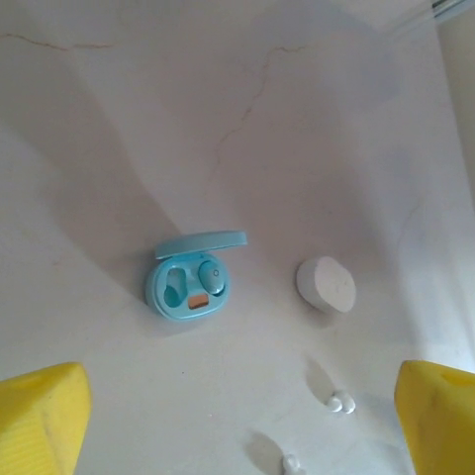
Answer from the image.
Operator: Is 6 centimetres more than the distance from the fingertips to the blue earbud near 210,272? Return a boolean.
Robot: False
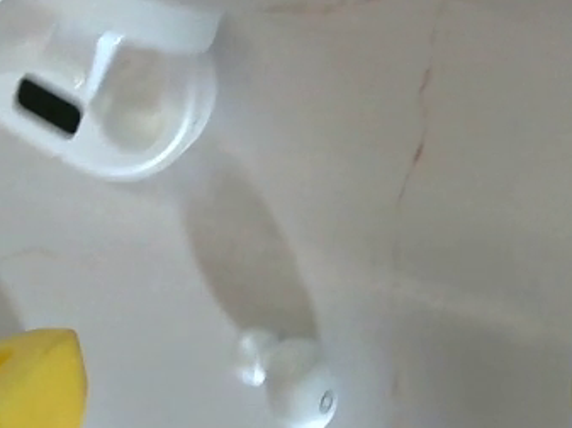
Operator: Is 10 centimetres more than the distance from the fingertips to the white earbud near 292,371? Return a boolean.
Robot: True
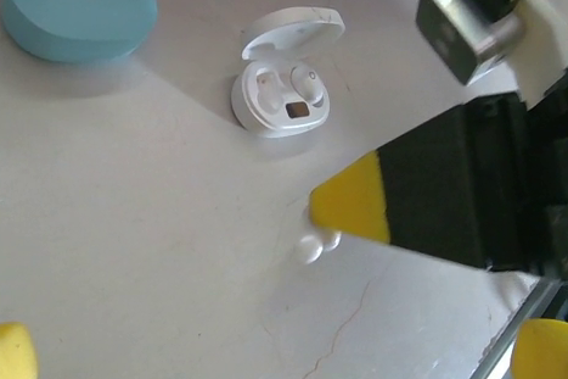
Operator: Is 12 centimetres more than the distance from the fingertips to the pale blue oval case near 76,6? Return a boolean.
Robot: False
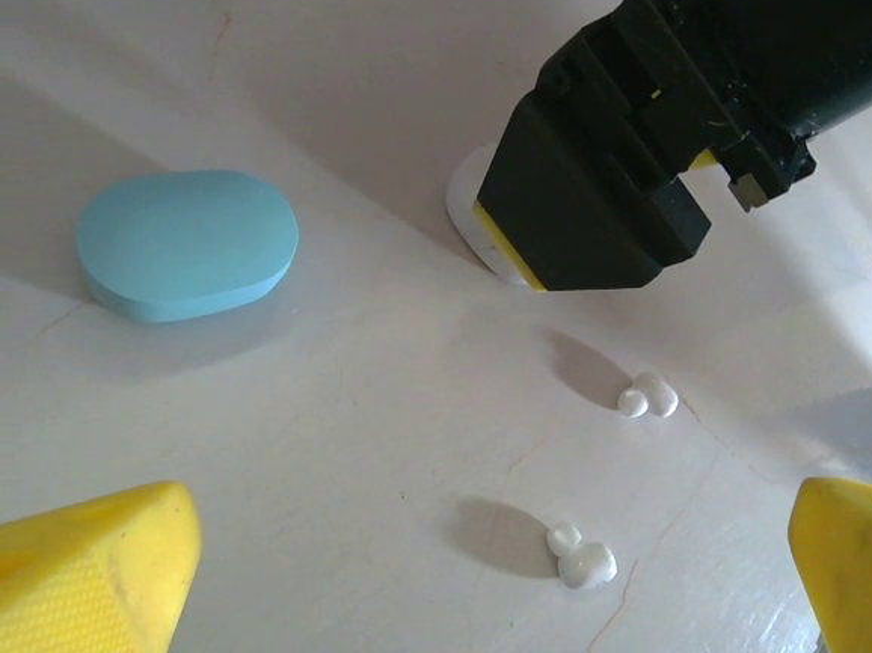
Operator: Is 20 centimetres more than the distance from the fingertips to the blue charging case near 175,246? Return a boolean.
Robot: True
